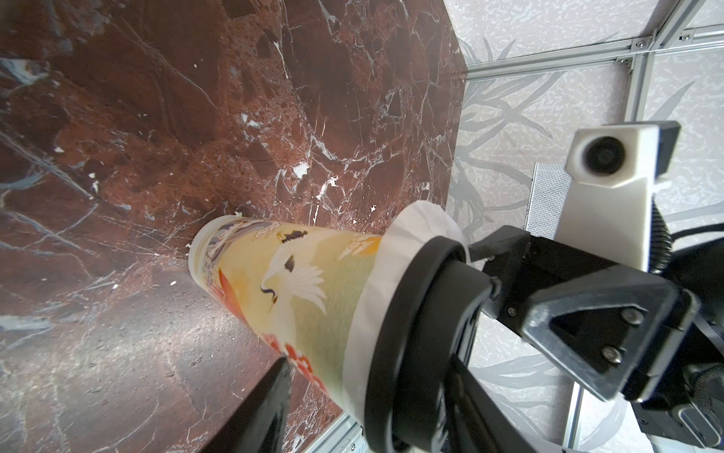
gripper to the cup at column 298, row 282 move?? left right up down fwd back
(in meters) Left by 0.026m, then up by 0.020m, then forward by 0.022m
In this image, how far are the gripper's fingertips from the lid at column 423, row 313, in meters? 0.034m
